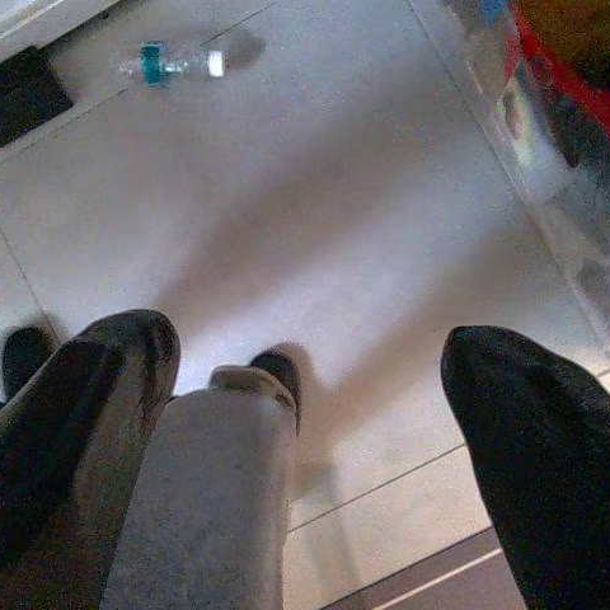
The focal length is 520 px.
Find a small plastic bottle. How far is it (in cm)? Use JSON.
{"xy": [159, 62], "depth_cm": 62.2}
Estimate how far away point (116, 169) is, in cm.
64.4
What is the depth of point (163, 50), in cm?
62.4
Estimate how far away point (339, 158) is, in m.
0.624
